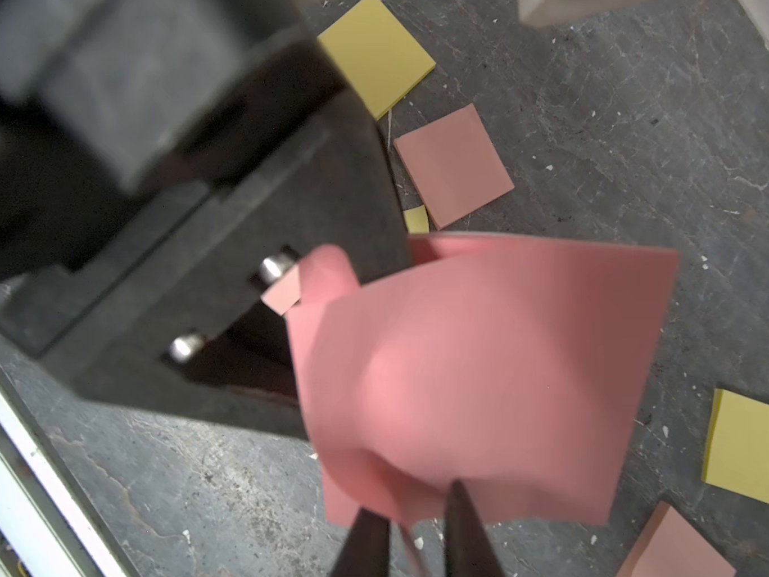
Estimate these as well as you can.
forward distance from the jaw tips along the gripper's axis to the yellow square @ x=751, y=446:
177 millimetres.
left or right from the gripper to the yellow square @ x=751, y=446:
Right.
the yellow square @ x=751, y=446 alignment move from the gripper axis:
Right by 287 millimetres, then down by 180 millimetres.
